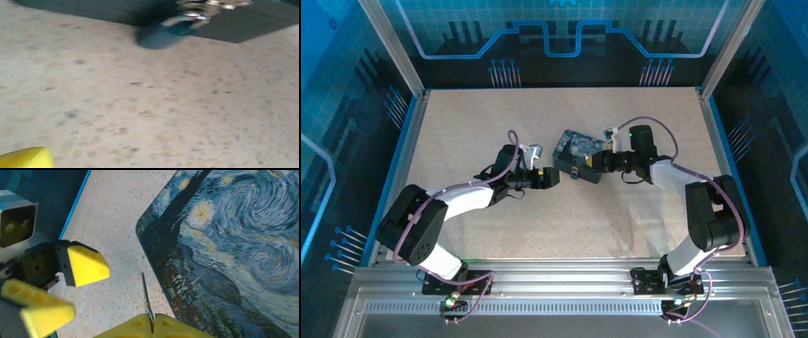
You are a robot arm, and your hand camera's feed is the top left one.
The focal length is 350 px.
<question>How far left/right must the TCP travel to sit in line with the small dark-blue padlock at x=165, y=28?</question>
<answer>1.2cm to the left</answer>
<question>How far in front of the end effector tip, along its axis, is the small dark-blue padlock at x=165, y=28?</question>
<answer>9.5cm</answer>
